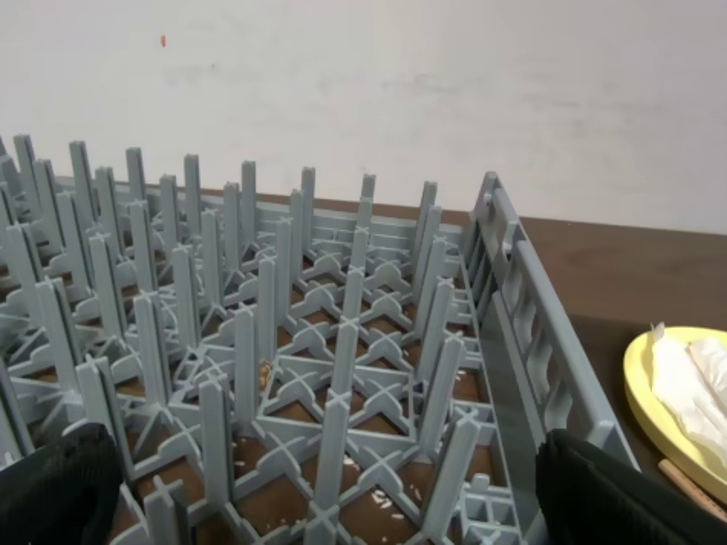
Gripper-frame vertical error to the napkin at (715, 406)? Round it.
6 inches down
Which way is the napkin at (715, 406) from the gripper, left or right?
Right
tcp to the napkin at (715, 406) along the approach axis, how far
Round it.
7 inches
